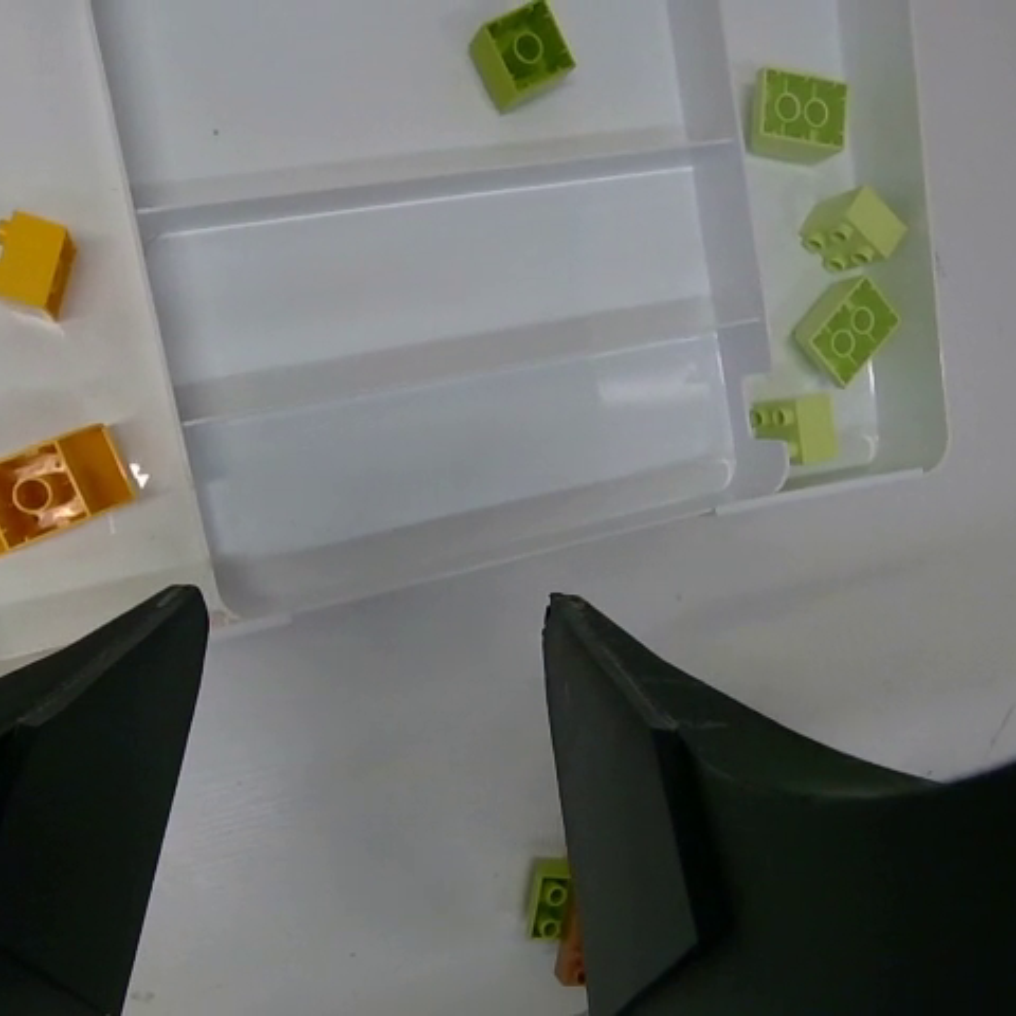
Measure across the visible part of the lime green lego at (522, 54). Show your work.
Real size: about 3.7 cm
Endpoints: (481, 74), (562, 36)
Apparent size = sqrt((562 - 481)^2 + (74 - 36)^2) = 89 px
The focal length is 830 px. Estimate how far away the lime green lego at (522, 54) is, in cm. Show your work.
Depth = focal length * real size / apparent size = 830 * 3.7 / 89 = 34.5 cm
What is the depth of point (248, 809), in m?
0.365
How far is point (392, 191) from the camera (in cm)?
35.6
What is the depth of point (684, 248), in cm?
39.7
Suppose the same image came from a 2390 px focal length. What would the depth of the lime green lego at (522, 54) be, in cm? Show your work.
Depth = focal length * real size / apparent size = 2390 * 3.7 / 89 = 99.4 cm
